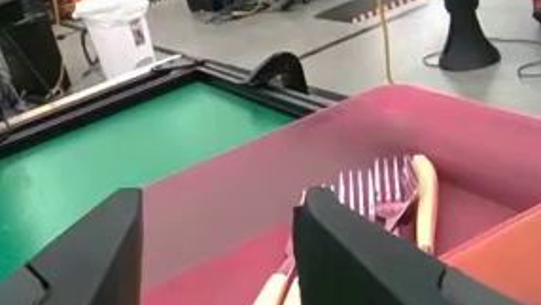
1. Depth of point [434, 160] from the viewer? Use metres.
0.459
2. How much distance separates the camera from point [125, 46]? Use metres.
4.075
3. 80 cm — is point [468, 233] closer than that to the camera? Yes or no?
yes
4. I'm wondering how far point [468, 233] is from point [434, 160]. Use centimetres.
8.1
